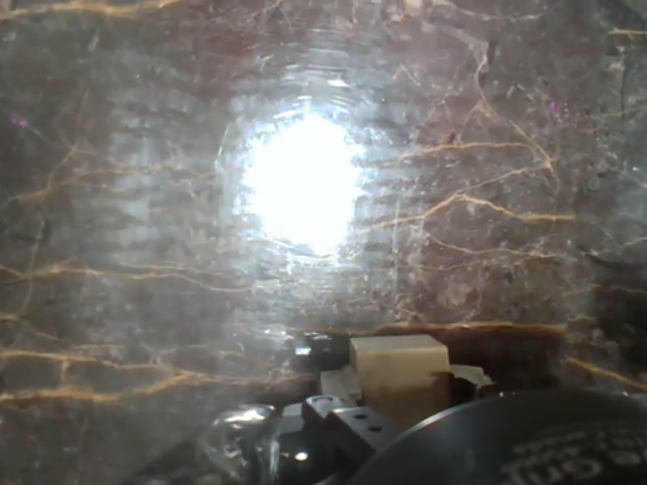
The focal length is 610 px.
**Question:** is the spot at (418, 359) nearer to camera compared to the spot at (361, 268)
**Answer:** yes

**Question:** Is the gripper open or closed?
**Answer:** It can't be told from this view.

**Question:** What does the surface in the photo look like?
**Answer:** It is a glossy, dark brown marble-like surface with golden-orange veins.

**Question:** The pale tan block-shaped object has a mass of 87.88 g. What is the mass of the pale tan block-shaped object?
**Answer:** 87.88 g

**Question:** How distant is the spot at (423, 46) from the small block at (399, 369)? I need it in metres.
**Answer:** 0.125 m

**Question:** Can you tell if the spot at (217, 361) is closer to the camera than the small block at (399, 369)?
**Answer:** no

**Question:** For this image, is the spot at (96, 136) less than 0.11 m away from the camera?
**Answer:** no

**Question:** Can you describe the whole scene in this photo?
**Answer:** The camera looks at a dark brown, polished stone-like surface crossed by golden-orange veins, with a bright glare of light reflecting near the middle. At the bottom are a pale tan block-shaped object, some dark hardware, something clear and shiny, and a dark rounded part with blurry lettering.

